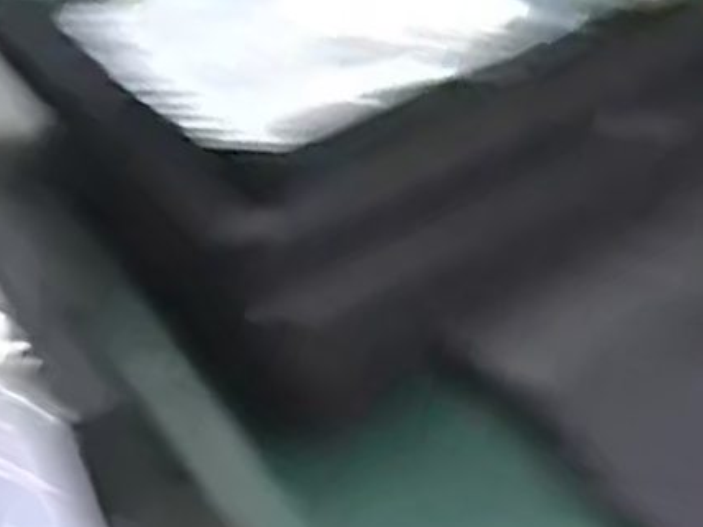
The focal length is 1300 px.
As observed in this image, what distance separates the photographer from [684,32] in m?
0.625

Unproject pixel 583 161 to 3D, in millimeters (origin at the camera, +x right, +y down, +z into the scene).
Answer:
(107, -47, 603)

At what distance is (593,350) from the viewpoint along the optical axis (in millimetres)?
601

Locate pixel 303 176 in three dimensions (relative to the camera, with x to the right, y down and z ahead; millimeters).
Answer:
(-21, -38, 569)

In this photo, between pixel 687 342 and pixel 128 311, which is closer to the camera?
pixel 687 342

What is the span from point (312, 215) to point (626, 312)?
15.2 centimetres

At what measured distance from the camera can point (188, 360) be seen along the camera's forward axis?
0.631m

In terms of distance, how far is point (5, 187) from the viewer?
83.4 centimetres

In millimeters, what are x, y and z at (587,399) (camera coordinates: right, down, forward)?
(106, 61, 594)

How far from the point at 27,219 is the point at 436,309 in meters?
0.305

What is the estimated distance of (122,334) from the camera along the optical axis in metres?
0.672

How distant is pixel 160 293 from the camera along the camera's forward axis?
2.171ft

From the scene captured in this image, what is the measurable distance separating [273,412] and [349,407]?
35mm

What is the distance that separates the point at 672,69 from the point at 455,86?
0.119m

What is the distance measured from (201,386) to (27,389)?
11.2 cm

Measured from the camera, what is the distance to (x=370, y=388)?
0.614 meters

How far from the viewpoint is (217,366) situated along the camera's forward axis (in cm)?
60.8

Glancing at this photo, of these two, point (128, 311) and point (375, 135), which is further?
point (128, 311)

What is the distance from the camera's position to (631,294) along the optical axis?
60.7cm

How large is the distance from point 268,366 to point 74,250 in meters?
0.189
